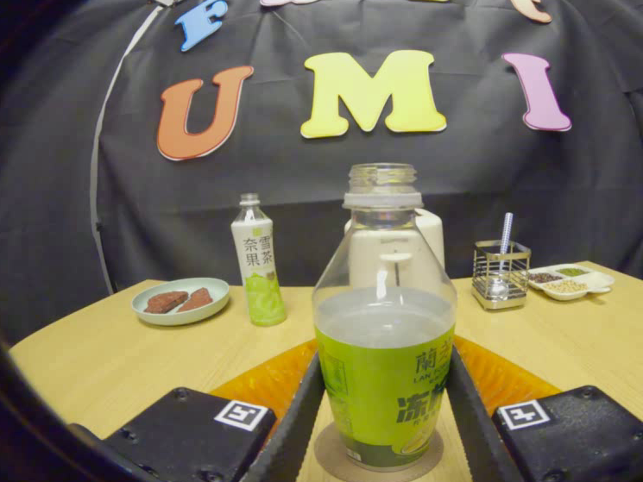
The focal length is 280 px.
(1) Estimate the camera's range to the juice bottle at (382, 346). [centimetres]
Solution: about 9.4 cm
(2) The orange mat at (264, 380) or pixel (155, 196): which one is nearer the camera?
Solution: the orange mat at (264, 380)
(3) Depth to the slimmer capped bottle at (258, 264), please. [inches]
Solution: about 15.1 in
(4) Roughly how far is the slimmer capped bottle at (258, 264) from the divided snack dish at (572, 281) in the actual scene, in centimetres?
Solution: about 51.8 cm
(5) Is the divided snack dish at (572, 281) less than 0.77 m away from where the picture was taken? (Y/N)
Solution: Y
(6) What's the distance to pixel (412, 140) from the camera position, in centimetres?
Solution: about 54.4 cm
